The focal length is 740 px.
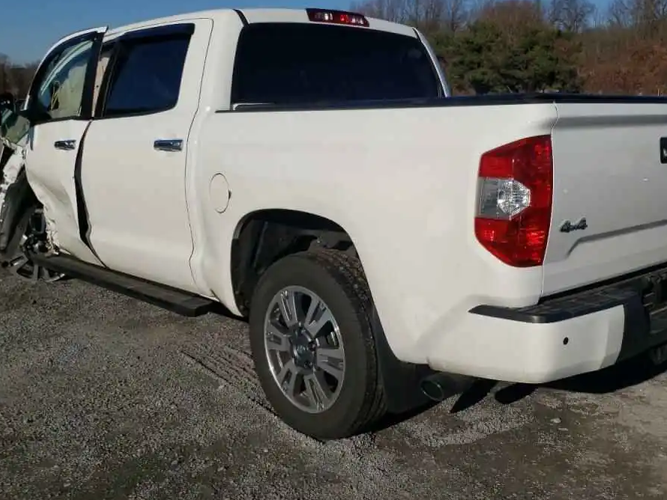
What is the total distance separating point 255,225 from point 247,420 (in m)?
0.99

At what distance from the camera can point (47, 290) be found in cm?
651

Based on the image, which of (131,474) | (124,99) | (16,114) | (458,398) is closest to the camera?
(131,474)

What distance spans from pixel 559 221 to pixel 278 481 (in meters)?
1.63

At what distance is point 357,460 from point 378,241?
3.50 ft

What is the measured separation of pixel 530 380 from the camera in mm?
2648

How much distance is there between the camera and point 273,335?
3696mm

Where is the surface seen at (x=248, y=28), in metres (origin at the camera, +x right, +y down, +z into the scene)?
(-0.46, -1.22, 4.12)

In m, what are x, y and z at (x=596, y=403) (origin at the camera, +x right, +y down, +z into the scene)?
(1.40, 0.82, 3.87)

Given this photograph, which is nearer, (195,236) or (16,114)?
(195,236)

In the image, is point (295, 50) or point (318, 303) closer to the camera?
point (318, 303)

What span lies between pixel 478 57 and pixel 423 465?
29266mm

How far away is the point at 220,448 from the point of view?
351 cm

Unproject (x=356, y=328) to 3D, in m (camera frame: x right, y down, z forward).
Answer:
(0.10, 0.34, 3.16)

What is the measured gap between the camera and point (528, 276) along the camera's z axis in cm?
265

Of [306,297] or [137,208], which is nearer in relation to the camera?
[306,297]

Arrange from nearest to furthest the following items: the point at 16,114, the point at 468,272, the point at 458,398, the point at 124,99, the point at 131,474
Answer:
the point at 468,272, the point at 131,474, the point at 458,398, the point at 124,99, the point at 16,114

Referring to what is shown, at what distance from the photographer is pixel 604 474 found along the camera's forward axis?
10.4 ft

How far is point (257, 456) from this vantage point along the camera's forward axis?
3.43 metres

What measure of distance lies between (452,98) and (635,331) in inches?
45.5

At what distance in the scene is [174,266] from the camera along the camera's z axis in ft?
14.1

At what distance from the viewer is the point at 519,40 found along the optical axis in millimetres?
31426

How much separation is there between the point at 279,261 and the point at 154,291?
1.27 metres
